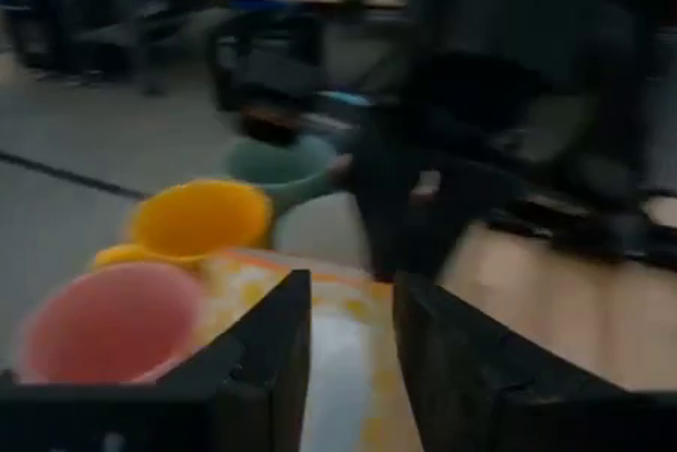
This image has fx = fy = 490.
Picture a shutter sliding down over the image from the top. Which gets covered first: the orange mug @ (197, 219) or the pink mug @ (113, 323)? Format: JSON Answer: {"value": "the orange mug"}
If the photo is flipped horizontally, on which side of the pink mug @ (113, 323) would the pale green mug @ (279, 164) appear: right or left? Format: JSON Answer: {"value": "left"}
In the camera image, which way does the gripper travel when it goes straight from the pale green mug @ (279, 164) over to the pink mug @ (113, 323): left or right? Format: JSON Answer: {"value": "left"}
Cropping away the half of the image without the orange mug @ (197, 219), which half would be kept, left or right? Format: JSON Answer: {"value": "left"}
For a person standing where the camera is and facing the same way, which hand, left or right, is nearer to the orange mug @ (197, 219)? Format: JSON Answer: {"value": "left"}
